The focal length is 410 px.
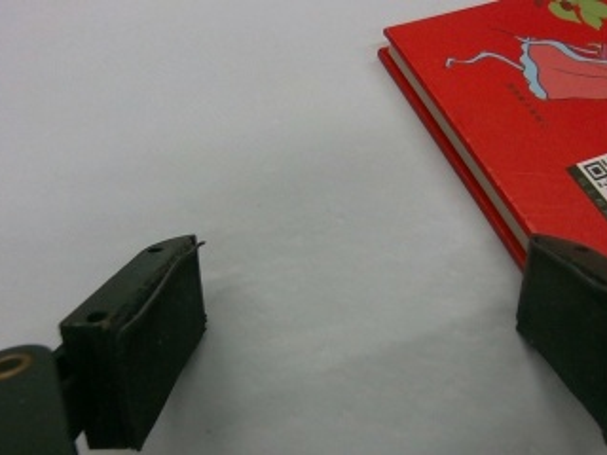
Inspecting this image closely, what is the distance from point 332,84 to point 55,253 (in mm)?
98

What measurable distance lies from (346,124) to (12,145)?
4.13 inches

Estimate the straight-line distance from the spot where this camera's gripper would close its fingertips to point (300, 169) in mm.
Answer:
32

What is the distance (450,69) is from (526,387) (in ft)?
0.305

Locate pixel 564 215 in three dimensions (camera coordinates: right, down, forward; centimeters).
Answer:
(6.4, -0.3, 9.7)

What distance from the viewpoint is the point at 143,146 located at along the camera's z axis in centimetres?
13.1

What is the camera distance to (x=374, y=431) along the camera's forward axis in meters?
0.089

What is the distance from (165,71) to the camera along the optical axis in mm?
147

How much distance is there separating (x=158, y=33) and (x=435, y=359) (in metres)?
0.148

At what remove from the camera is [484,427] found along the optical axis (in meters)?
0.087

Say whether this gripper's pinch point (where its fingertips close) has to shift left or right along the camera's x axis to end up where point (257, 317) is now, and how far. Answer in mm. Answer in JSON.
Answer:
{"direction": "left", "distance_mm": 28}

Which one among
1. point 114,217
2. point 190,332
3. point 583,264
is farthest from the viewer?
point 114,217

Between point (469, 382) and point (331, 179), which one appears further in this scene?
point (331, 179)

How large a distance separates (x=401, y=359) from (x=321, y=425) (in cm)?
2.3

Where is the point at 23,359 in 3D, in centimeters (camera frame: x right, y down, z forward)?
(-3.9, 1.8, 6.0)

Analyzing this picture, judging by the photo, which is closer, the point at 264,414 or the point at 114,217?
the point at 264,414

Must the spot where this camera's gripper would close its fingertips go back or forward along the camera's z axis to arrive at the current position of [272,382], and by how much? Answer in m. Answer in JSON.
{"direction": "back", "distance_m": 0.017}

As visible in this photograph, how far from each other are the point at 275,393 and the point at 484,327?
2.06 inches

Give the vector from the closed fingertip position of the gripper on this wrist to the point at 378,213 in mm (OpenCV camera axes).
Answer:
(5, -12, 3)

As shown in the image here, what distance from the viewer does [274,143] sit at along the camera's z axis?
129mm

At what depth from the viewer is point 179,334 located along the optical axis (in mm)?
79

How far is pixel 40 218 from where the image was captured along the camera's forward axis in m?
0.120

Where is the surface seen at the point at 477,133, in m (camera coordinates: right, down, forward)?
(0.049, -0.026, 0.112)

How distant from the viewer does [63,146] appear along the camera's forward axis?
5.21 inches

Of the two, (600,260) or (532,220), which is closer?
(600,260)

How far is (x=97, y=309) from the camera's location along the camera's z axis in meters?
0.063

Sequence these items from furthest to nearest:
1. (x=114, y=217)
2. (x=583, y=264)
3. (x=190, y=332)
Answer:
(x=114, y=217)
(x=190, y=332)
(x=583, y=264)
